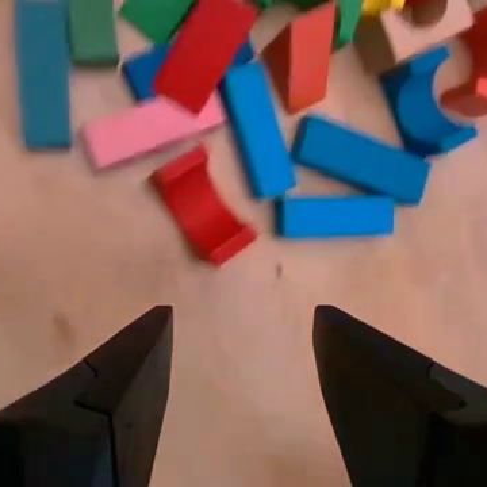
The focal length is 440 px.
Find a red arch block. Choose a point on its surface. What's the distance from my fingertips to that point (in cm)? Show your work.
Where the fingertips would meet: pixel (244, 320), depth ≈ 10.9 cm
Red arch block: pixel (202, 203), depth ≈ 24.3 cm
Forward = object depth − fingertip depth = 24.3 − 10.9 = 13.4 cm
Right of the fingertips ≈ -1.0 cm
Down from the fingertips ≈ -4.2 cm
Distance = √(forward² + right² + down²) = √(13.4² + (-1.0)² + (-4.2)²) = 14.1 cm
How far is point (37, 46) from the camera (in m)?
0.218
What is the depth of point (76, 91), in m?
0.236
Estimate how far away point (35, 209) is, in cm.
23.5
